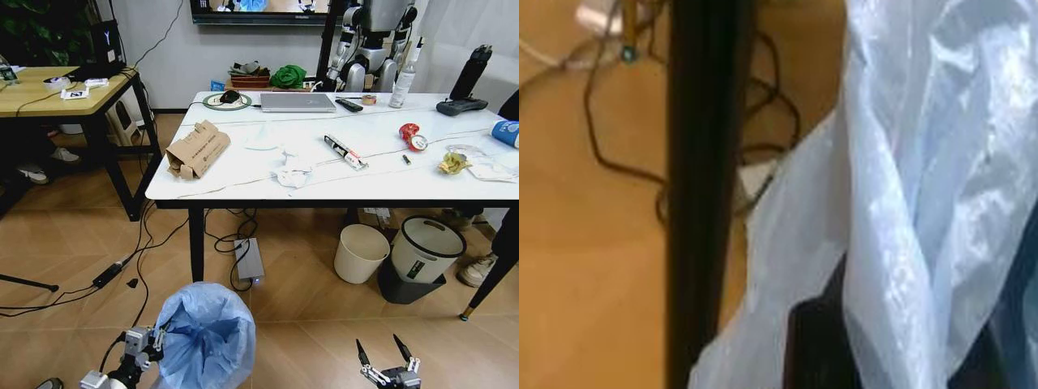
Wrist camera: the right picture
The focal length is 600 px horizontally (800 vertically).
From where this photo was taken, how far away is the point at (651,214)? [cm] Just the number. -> 87
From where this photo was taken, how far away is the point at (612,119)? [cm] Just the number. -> 100
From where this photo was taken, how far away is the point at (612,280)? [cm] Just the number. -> 78
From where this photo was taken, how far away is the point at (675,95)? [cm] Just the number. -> 33
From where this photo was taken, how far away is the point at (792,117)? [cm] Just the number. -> 105
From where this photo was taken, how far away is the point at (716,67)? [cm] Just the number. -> 32
